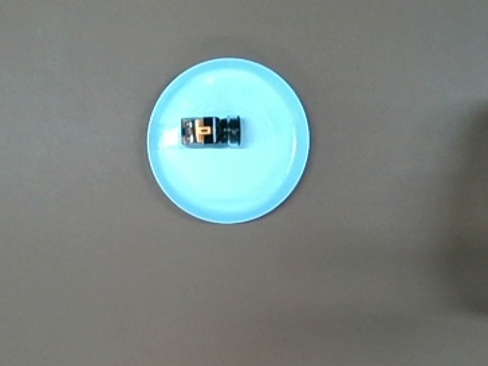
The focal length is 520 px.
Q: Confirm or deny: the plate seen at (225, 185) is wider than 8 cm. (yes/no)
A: yes
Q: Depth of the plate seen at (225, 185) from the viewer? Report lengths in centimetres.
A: The camera is 61.2 cm from the plate seen at (225, 185).
